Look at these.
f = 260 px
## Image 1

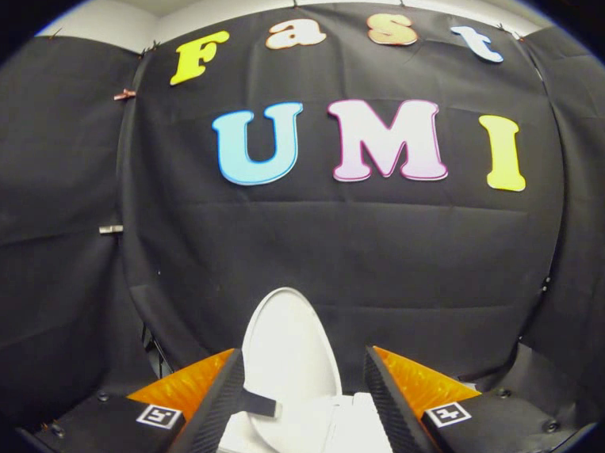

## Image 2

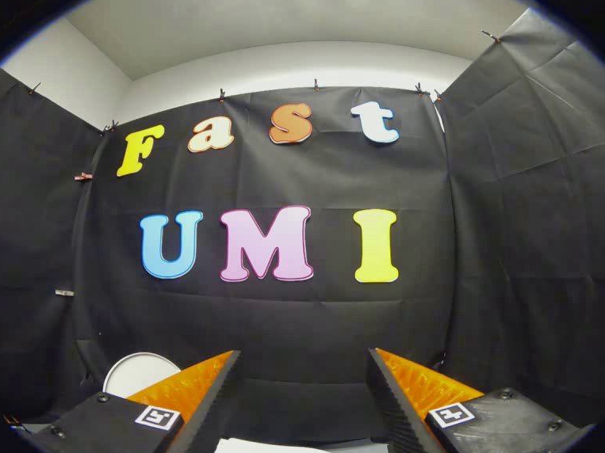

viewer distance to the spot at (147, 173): 112.1 cm
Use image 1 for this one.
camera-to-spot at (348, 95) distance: 76.4 cm
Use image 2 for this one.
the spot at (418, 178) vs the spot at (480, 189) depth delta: 20.8 cm
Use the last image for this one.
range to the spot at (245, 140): 111.8 cm
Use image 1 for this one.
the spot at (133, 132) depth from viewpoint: 94.6 cm
